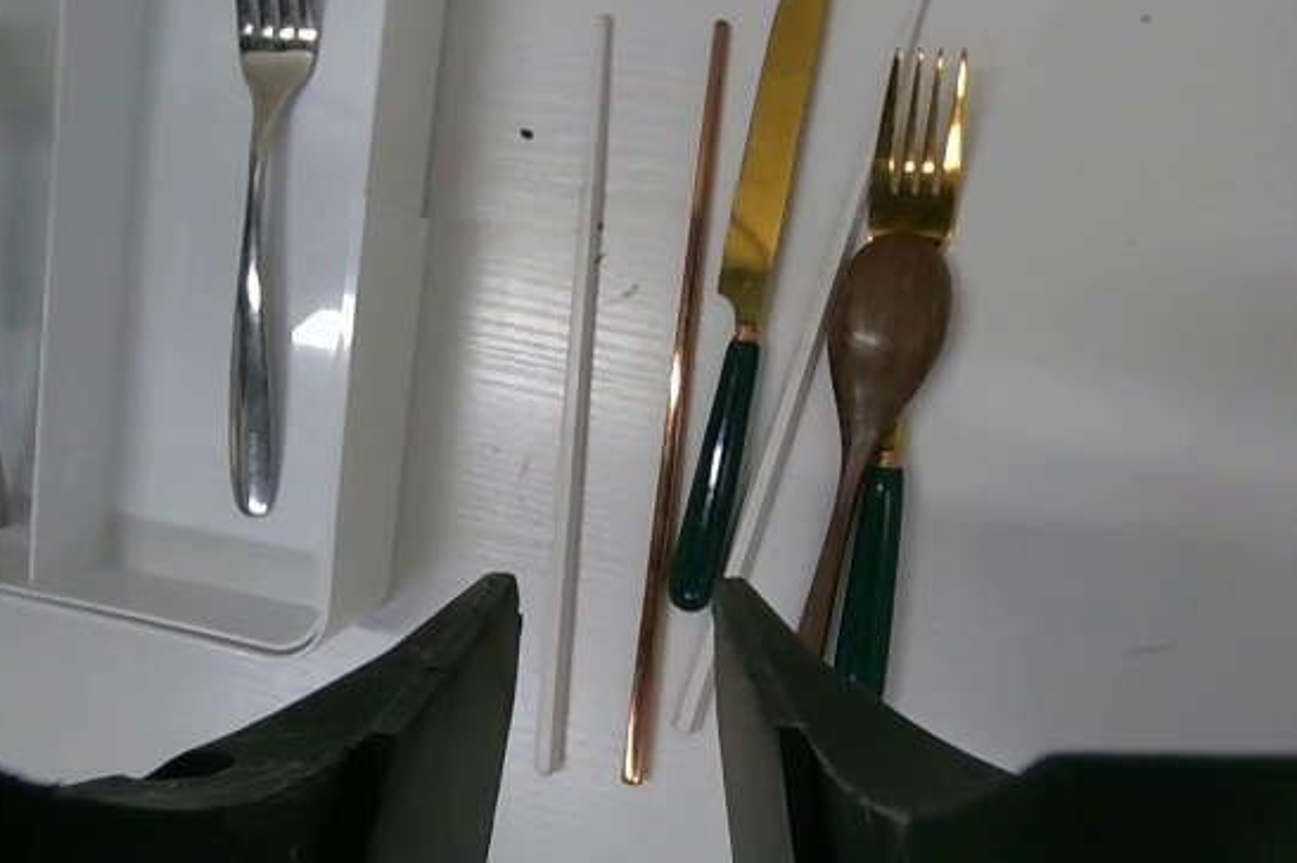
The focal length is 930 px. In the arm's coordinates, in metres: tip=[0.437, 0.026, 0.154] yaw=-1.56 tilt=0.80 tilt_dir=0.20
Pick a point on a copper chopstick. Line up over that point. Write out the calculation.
Copper chopstick: pixel (676, 392)
Going straight down, the gripper lands at: (714, 503)
Gap right in the image ≈ -0.013 m
Gap up in the image ≈ 0.032 m
Image right, in the arm's axes = (cos(yaw), sin(yaw)) = (cos(-1.56), sin(-1.56)) = (0.011, -1.000)
Image up, in the arm's axes = (-sin(yaw), cos(yaw)) = (1.000, 0.011)
Move = gap right × image right + gap up × image up = -0.013 × (0.011, -1.000) + 0.032 × (1.000, 0.011) = (0.032, 0.013) m
New position = tip + move = (0.437, 0.026) + (0.032, 0.013) = (0.469, 0.039) m
Length of the move = √(0.032² + 0.013²) = 0.035 m
Lined up to begin with (within 0.02 m)? 0.035 ≥ 0.02, so no
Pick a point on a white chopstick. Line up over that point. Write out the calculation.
White chopstick: pixel (579, 392)
Going straight down, the gripper lands at: (714, 503)
Gap right in the image ≈ -0.042 m
Gap up in the image ≈ 0.032 m
Image right, in the arm's axes = (cos(yaw), sin(yaw)) = (cos(-1.56), sin(-1.56)) = (0.011, -1.000)
Image up, in the arm's axes = (-sin(yaw), cos(yaw)) = (1.000, 0.011)
Move = gap right × image right + gap up × image up = -0.042 × (0.011, -1.000) + 0.032 × (1.000, 0.011) = (0.032, 0.042) m
New position = tip + move = (0.437, 0.026) + (0.032, 0.042) = (0.469, 0.068) m
Length of the move = √(0.032² + 0.042²) = 0.053 m
Lined up to begin with (within 0.02 m)? 0.053 ≥ 0.02, so no
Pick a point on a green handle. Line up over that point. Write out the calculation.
Green handle: pixel (717, 480)
Going straight down, the gripper lands at: (714, 503)
Gap right in the image ≈ 0.001 m
Gap up in the image ≈ 0.007 m
Image right, in the arm's axes = (cos(yaw), sin(yaw)) = (cos(-1.56), sin(-1.56)) = (0.011, -1.000)
Image up, in the arm's axes = (-sin(yaw), cos(yaw)) = (1.000, 0.011)
Move = gap right × image right + gap up × image up = 0.001 × (0.011, -1.000) + 0.007 × (1.000, 0.011) = (0.007, -0.001) m
New position = tip + move = (0.437, 0.026) + (0.007, -0.001) = (0.444, 0.025) m
Length of the move = √(0.007² + (-0.001)²) = 0.007 m
Lined up to begin with (within 0.02 m)? 0.007 < 0.02, so yes
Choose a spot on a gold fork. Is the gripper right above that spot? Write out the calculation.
Gold fork: pixel (914, 129)
Going straight down, the gripper lands at: (714, 503)
Gap right in the image ≈ 0.054 m
Gap up in the image ≈ 0.105 m
Image right, in the arm's axes = (cos(yaw), sin(yaw)) = (cos(-1.56), sin(-1.56)) = (0.011, -1.000)
Image up, in the arm's axes = (-sin(yaw), cos(yaw)) = (1.000, 0.011)
Move = gap right × image right + gap up × image up = 0.054 × (0.011, -1.000) + 0.105 × (1.000, 0.011) = (0.106, -0.053) m
New position = tip + move = (0.437, 0.026) + (0.106, -0.053) = (0.543, -0.027) m
Length of the move = √(0.106² + (-0.053)²) = 0.119 m
Lined up (within 0.02 m)? 0.119 ≥ 0.02, so no
